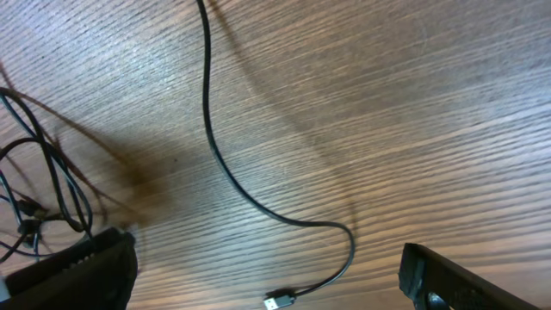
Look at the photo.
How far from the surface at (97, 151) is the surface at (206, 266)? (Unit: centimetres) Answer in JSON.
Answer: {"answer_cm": 14.5}
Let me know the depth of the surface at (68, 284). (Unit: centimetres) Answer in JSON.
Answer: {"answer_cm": 6.4}
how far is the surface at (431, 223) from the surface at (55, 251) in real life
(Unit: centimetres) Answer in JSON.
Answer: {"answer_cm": 36.1}
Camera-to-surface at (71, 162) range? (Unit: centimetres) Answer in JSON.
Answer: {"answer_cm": 22.4}
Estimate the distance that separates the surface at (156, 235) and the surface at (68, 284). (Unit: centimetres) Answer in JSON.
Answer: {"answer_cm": 20.8}
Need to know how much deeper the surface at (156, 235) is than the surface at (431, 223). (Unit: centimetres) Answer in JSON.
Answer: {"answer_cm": 4.5}
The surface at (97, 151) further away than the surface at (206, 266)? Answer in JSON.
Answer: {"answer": false}
